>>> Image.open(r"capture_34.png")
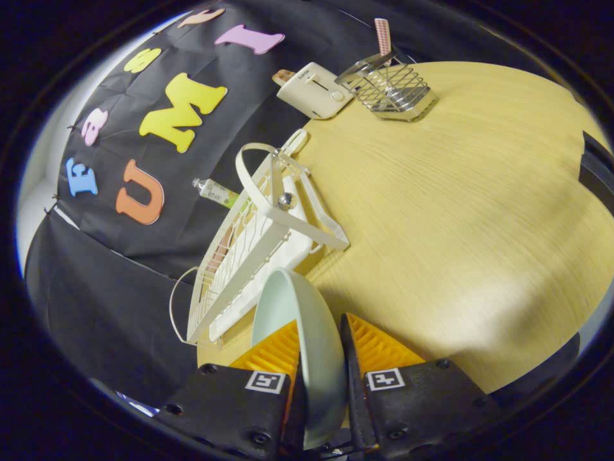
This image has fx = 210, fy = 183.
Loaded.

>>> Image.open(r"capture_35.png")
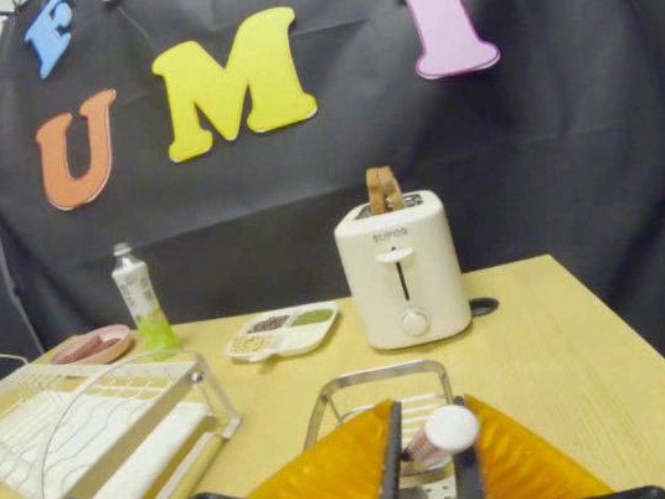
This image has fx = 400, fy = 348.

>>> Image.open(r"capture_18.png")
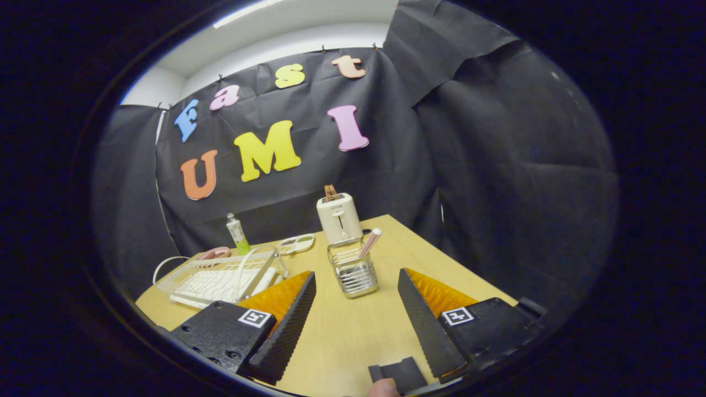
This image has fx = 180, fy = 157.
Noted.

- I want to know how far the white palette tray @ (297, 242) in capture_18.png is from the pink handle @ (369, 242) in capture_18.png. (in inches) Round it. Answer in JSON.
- {"value_in": 19}
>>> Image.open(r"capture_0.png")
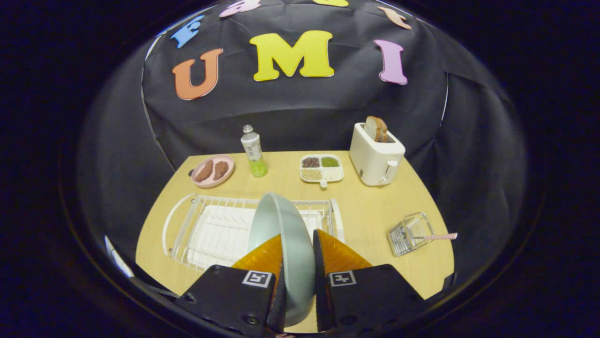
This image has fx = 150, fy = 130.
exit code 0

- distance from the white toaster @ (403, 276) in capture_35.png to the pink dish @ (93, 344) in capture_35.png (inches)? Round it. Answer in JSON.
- {"value_in": 28}
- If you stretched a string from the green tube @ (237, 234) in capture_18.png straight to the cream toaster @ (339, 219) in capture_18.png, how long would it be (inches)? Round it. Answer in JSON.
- {"value_in": 17}
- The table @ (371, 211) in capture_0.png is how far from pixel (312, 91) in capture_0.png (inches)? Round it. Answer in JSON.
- {"value_in": 23}
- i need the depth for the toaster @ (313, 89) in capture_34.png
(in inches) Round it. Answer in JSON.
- {"value_in": 14}
